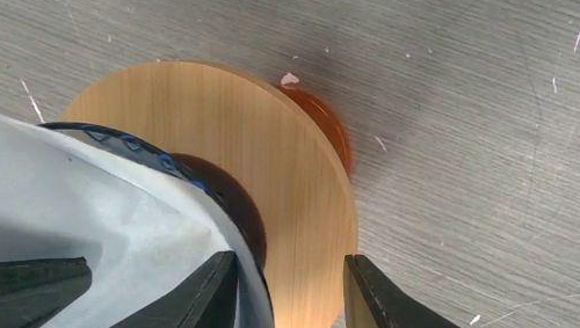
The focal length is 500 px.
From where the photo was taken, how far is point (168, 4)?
0.995ft

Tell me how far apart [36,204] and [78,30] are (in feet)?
0.730

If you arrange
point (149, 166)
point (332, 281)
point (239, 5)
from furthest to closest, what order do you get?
point (239, 5), point (332, 281), point (149, 166)

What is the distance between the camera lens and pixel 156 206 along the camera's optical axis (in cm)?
13.8

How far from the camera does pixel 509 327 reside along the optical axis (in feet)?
0.972

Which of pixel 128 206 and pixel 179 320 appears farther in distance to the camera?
pixel 128 206

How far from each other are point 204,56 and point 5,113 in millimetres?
154

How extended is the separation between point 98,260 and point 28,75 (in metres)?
0.241

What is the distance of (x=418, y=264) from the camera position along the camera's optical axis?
30.2cm

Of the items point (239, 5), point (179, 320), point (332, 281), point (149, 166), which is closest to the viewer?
point (179, 320)

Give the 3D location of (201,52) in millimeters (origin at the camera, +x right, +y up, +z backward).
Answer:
(-52, 66, -305)

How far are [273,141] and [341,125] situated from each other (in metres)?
0.137

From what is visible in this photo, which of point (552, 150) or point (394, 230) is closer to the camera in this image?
point (552, 150)

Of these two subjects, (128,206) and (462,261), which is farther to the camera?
(462,261)

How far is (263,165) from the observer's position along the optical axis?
160 millimetres

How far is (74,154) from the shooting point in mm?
124

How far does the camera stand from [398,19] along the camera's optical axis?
0.274m

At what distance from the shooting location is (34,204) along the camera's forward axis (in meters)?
0.130

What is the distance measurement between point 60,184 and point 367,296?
0.083 metres

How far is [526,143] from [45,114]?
0.988 ft

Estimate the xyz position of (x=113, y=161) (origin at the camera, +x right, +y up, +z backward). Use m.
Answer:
(-0.042, 0.000, -0.122)

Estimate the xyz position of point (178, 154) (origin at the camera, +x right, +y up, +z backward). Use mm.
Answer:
(-37, 3, -166)

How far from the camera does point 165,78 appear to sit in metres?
0.162
